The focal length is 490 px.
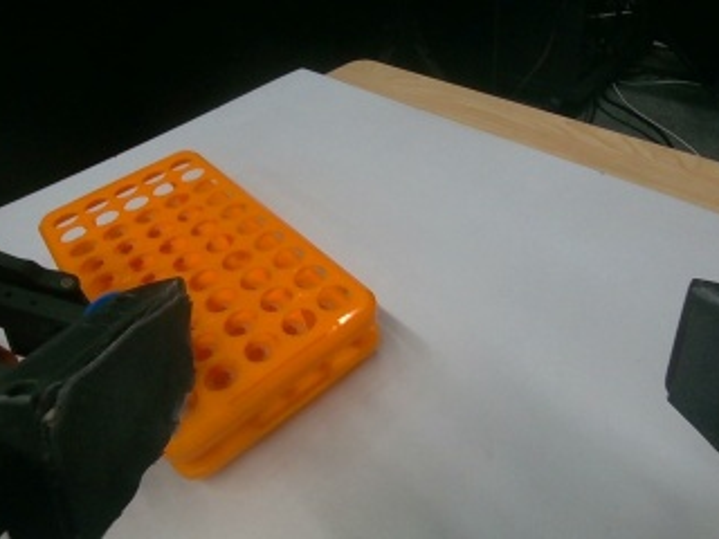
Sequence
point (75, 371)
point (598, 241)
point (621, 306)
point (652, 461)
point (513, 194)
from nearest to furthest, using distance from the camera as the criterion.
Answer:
point (75, 371), point (652, 461), point (621, 306), point (598, 241), point (513, 194)

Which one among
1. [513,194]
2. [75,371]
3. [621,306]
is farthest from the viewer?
[513,194]

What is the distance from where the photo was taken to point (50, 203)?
0.465m

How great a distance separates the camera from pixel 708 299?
7.5 centimetres

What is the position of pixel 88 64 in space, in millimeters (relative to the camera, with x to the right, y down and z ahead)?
(-547, -417, 1003)

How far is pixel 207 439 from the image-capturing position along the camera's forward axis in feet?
0.711

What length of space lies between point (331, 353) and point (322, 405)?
4.1 centimetres

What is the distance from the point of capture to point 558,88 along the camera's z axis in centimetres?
153.8

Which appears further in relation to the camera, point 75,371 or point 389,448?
point 389,448

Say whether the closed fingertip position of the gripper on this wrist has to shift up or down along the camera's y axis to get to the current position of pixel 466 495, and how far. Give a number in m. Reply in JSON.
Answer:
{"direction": "down", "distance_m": 0.098}

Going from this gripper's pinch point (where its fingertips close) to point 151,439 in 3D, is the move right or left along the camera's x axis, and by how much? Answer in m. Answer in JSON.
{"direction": "left", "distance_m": 0.045}

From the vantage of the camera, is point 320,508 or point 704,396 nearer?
point 704,396

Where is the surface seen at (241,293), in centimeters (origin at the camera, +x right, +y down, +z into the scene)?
(-6.4, 1.3, 27.0)

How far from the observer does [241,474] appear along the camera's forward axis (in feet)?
0.810

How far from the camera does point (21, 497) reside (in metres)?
0.059

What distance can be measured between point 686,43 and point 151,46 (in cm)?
160.9

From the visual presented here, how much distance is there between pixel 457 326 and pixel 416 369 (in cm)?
3.9

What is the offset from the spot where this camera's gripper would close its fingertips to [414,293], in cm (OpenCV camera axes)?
(2.3, 0.9, 20.6)

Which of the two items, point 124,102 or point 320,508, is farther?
point 124,102

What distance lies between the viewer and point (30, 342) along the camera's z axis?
21.8 centimetres

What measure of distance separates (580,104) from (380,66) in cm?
125.2

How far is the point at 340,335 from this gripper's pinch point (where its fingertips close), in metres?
0.136

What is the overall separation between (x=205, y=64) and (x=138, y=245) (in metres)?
1.021

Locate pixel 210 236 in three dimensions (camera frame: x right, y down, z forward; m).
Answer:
(-0.094, -0.021, 0.312)

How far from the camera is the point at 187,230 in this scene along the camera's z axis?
32.1 cm

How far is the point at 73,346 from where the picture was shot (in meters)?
0.066

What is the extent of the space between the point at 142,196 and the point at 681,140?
5.292ft
